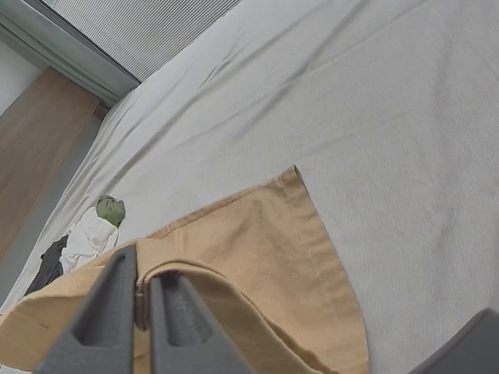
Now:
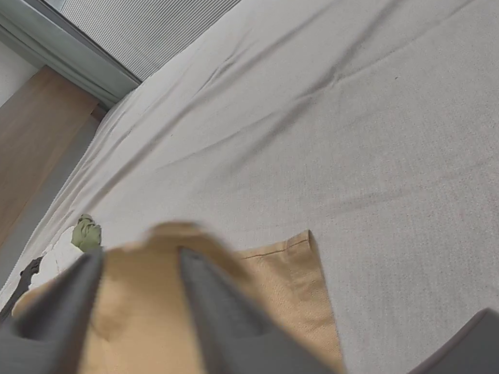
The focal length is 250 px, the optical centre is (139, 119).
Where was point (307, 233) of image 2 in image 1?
[294, 167]
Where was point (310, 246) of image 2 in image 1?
[296, 174]
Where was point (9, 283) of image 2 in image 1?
[27, 268]
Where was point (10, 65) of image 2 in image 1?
[15, 67]
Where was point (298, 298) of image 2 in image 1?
[292, 206]
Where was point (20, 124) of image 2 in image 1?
[28, 122]
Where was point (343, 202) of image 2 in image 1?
[315, 146]
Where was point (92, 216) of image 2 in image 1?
[112, 195]
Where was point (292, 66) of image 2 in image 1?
[277, 62]
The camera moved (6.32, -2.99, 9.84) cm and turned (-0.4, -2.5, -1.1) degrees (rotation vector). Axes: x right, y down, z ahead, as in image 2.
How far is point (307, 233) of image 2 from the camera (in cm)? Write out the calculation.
In image 1: (294, 167)
Lens distortion: too large to triangulate
Depth by eye ≈ 16.6 cm
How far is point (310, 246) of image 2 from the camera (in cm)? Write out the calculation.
In image 1: (296, 174)
Lens distortion: too large to triangulate
Depth by eye ≈ 15.7 cm
